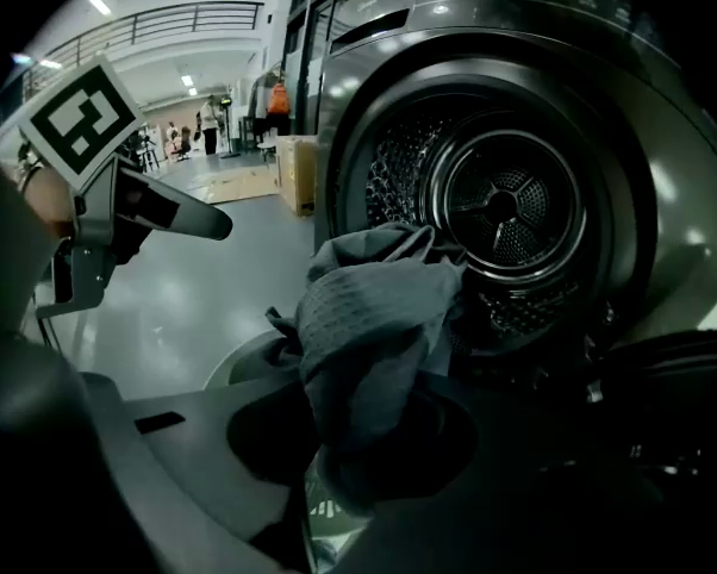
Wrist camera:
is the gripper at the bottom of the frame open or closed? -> Closed, gripping fabric
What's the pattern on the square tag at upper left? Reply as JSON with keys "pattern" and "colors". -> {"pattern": "blocky fiducial marker", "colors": ["black", "white"]}
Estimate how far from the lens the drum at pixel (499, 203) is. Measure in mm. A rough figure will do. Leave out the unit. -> 447
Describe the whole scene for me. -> A gripper holds a bunched grey cloth in front of the open round door of a front-loading washer or dryer. At left, another device carrying a square marker tag is in view. Behind it is a bright indoor space with a cardboard box, hanging clothes, people and an upper railing.
